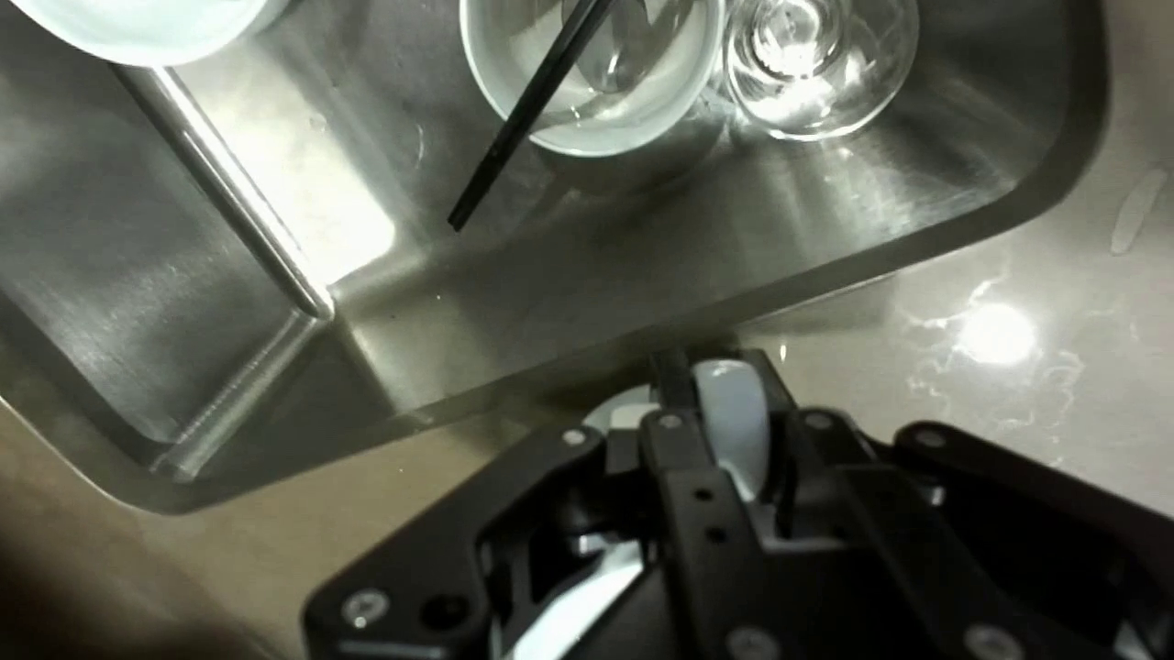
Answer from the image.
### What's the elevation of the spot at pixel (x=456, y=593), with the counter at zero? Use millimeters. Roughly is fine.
139 mm.

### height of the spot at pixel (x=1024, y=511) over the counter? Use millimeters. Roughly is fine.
109 mm.

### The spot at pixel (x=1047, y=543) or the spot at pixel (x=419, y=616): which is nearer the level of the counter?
The spot at pixel (x=1047, y=543).

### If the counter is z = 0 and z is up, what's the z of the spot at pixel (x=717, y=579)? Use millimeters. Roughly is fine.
137 mm.

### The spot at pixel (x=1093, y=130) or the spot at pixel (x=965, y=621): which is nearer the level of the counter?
The spot at pixel (x=1093, y=130).

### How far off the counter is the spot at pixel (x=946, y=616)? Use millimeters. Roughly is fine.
141 mm.

